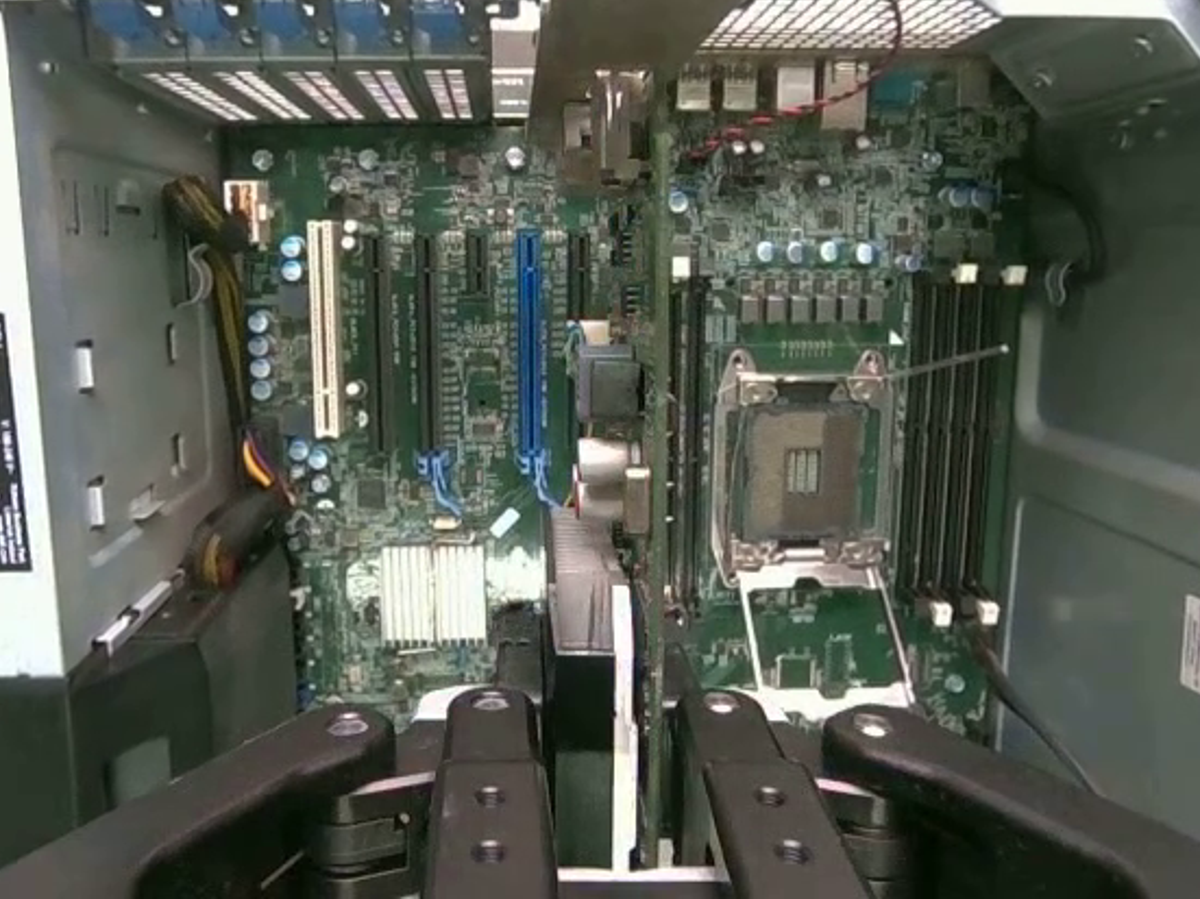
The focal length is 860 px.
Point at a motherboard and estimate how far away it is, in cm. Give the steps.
Pixel: (493, 323)
Edge pixels: (252, 383), (1007, 398)
Span in pixels = √((1007 − 252)² + (398 − 383)²) = 755 px
Actual span ≈ 31.7 cm
Distance from the camera = focal length × actual span / span in pixels = 860 × 31.7 / 755 = 36.1 cm
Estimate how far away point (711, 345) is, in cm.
35.7
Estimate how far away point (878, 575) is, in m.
0.359
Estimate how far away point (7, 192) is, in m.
0.199
